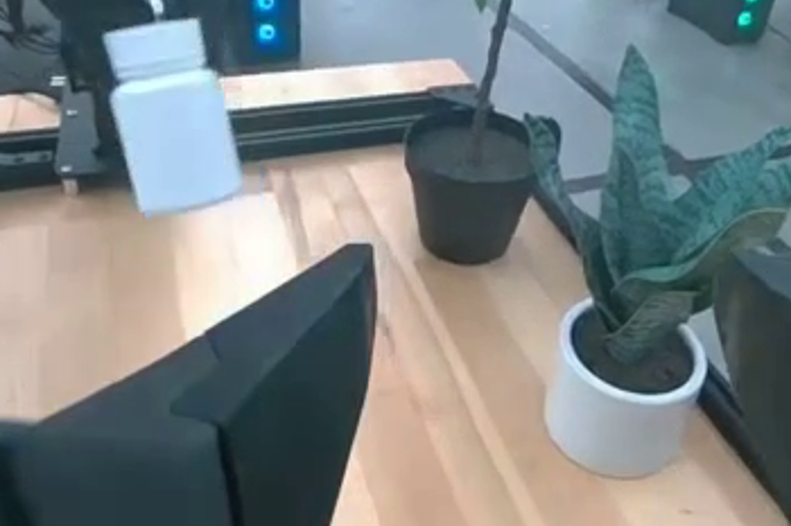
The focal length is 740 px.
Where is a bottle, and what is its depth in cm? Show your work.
Position in the image: (168, 98)
Edges: (146, 24), (194, 206)
Apparent size = √((194 - 146)² + (206 - 24)²) = 188 px
Real size ≈ 6.9 cm
Distance = focal length × real size / apparent size = 740 × 6.9 / 188 = 27.2 cm
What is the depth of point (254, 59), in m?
2.780
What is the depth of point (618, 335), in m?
0.442
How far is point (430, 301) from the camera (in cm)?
59.4
